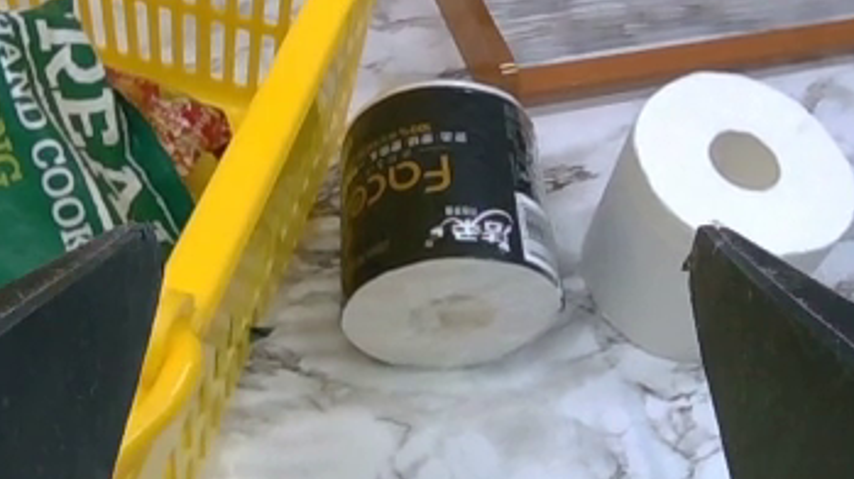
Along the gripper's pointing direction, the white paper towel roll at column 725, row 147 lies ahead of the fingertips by 21.3 cm.
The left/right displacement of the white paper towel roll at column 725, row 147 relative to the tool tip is 13.5 cm to the right.
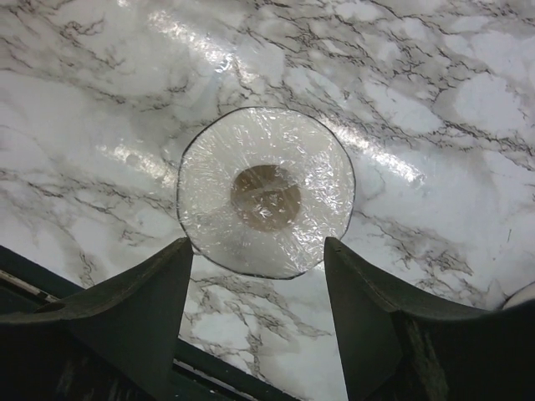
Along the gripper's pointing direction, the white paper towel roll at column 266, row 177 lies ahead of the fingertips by 4.2 cm.
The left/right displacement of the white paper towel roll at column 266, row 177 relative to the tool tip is 0.4 cm to the right.
